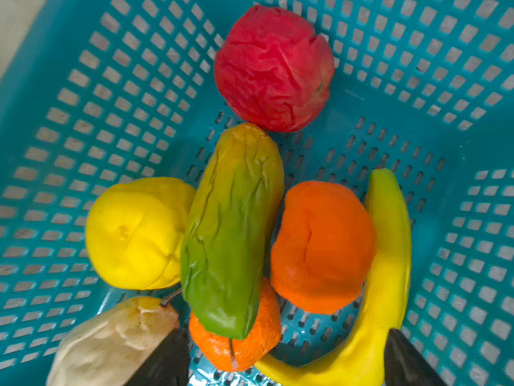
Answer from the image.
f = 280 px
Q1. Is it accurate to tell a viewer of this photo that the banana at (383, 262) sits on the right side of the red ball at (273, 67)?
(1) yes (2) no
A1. 1

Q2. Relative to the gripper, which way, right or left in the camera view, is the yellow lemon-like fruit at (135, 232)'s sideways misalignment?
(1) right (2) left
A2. 2

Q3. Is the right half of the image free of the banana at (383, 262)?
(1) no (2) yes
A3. 1

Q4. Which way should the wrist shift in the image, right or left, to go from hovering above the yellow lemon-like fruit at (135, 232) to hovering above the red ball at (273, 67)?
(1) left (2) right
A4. 2

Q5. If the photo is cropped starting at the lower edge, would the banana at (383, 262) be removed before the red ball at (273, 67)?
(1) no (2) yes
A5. 2

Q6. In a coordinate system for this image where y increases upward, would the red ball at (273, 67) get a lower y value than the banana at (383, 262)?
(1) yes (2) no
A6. 2

